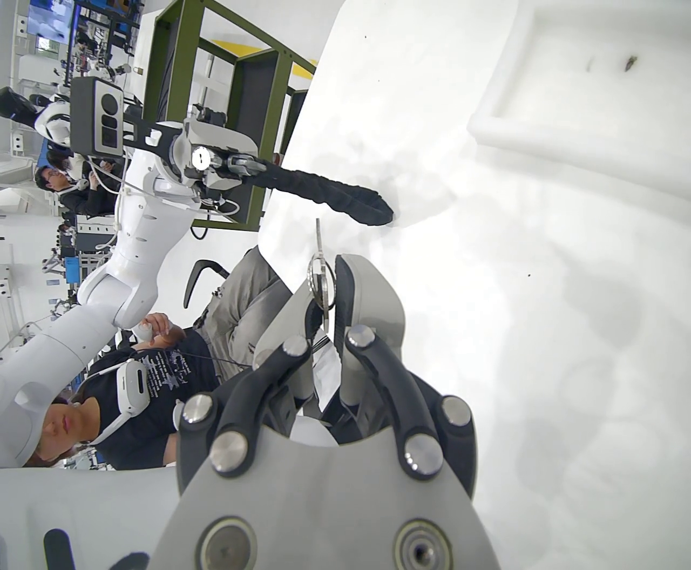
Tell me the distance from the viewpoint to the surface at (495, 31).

11.8 in

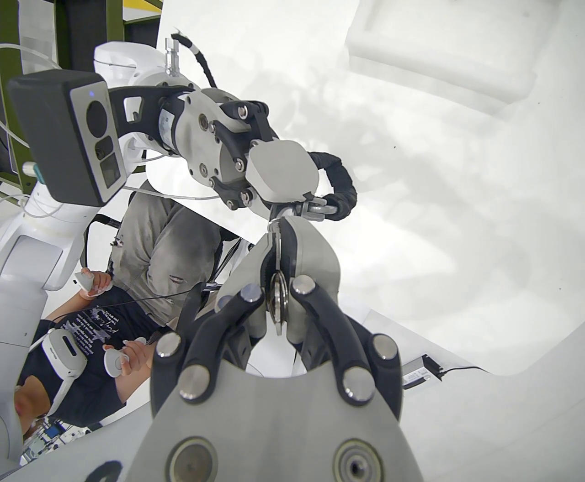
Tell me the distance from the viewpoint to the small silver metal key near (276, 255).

4.4 in

